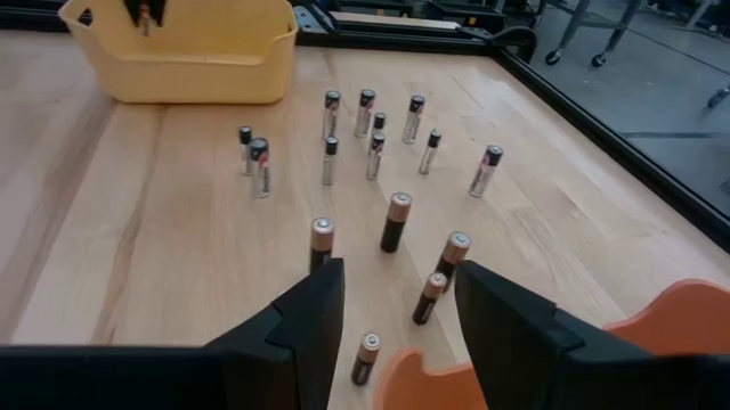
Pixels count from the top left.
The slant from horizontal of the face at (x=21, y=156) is 0 degrees.
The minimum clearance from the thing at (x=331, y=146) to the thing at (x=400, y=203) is 7.1 cm.
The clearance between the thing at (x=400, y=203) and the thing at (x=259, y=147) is 9.4 cm.
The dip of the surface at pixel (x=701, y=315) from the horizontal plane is 69 degrees.
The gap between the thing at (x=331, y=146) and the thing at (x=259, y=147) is 4.2 cm.
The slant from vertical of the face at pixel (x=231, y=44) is 8 degrees.
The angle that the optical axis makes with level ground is 42 degrees.
